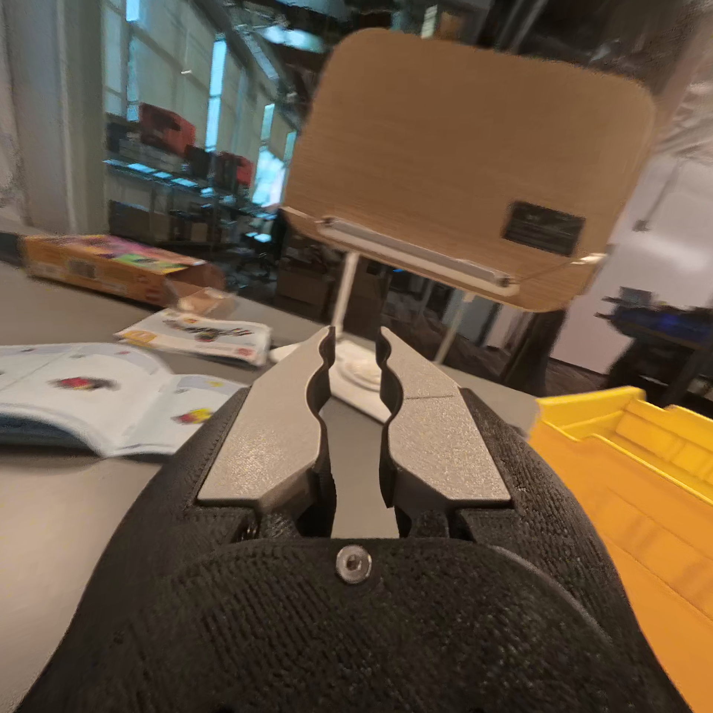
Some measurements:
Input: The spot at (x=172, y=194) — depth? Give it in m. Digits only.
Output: 3.68
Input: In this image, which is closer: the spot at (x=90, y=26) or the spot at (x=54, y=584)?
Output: spot at (x=54, y=584)
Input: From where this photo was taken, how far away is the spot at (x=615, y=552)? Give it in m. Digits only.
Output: 0.17
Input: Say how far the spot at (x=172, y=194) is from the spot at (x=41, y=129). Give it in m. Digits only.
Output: 1.36
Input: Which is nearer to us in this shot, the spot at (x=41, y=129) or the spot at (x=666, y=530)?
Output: spot at (x=666, y=530)
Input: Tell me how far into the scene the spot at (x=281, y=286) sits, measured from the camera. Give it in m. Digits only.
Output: 2.82
